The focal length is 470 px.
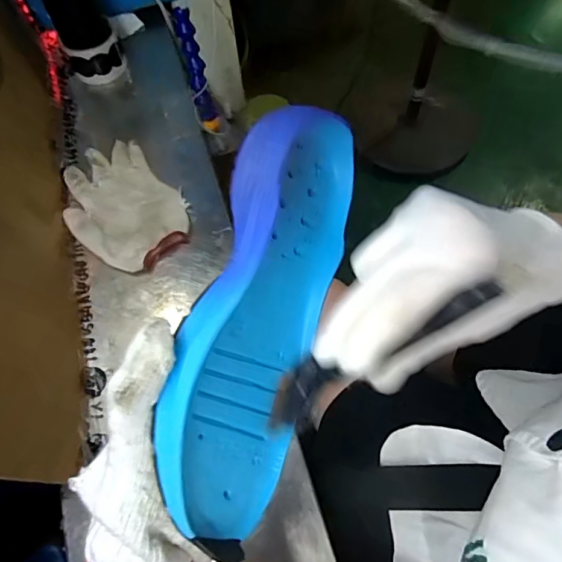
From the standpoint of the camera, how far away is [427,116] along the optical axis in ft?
4.86

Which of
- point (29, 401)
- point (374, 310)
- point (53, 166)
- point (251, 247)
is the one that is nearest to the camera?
point (374, 310)

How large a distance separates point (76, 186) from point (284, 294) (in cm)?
44.8

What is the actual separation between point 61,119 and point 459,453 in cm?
67.6

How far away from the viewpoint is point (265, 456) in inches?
10.94

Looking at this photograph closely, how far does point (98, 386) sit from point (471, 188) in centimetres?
149.8

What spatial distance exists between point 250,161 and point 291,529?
0.37m

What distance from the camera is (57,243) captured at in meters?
0.57

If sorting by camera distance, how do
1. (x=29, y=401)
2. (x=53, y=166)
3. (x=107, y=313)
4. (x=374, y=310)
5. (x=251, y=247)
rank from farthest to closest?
(x=53, y=166)
(x=107, y=313)
(x=29, y=401)
(x=251, y=247)
(x=374, y=310)

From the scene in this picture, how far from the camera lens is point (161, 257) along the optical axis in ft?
1.94

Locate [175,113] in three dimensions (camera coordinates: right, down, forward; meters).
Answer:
(-0.160, -0.255, 0.710)

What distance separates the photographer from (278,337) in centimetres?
30.1

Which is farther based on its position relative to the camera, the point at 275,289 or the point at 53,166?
the point at 53,166

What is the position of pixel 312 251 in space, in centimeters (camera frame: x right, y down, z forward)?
(2.2, -2.0, 31.9)

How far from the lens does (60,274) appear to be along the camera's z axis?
55.0 cm

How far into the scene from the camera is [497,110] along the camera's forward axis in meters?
1.46

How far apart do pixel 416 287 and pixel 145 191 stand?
0.49m

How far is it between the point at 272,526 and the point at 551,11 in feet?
8.88

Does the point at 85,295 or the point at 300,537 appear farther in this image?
the point at 85,295

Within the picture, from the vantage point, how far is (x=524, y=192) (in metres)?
1.48

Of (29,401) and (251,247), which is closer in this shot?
(251,247)

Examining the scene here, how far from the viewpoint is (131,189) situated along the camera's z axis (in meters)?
0.62

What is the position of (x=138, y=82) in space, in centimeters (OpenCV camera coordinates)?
(-23.3, -32.6, 76.8)
